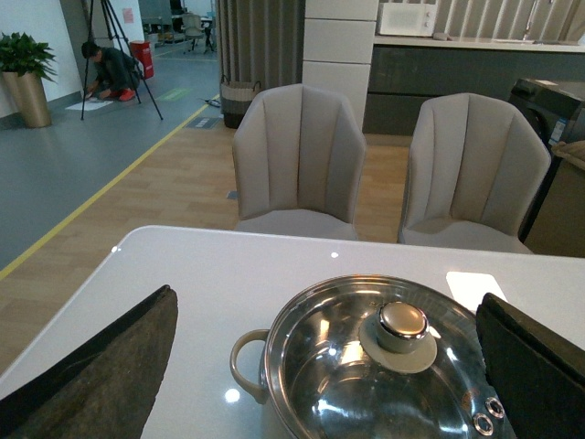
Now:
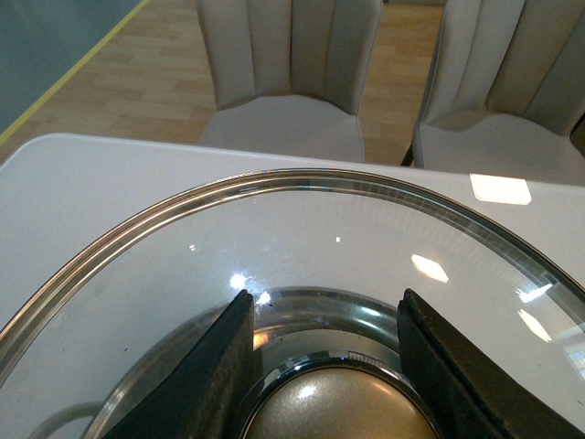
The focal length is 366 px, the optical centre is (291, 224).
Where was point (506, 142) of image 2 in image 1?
[470, 241]
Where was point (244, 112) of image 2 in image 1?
[262, 221]
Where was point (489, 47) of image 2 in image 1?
[445, 173]
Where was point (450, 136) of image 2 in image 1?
[426, 238]
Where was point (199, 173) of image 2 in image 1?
[259, 250]
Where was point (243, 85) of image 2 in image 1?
[261, 202]
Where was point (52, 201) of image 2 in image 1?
[159, 268]
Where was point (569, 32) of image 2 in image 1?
[497, 164]
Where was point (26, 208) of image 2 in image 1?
[141, 271]
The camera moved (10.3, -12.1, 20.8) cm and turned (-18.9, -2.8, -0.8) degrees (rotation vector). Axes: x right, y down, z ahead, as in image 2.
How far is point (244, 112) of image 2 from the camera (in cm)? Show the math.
Match in image 1: (262, 221)
Lens distortion: small
With the camera's turn undone = (262, 221) rotated by (18.9, 2.8, 0.8) degrees = (280, 95)
Shift in x = 280 - 244 = 36 px
Pixels from centre = 280 - 291 = -11 px
Depth = (focal length · move right - pixels from centre · move ahead) / shift = (366 · 10.3 - (-11) · 20.8) / 36 = (3769.8 - (-228.8)) / 36 = 3998.6 / 36 = 111.1 cm
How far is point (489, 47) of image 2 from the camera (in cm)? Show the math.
Match in image 1: (445, 173)
Lens distortion: small
With the camera's turn undone = (445, 173) rotated by (18.9, 2.8, 0.8) degrees = (487, 39)
Shift in y = 39 - 47 = -8 px, too small to triangulate
Depth ≈ 94.7 cm
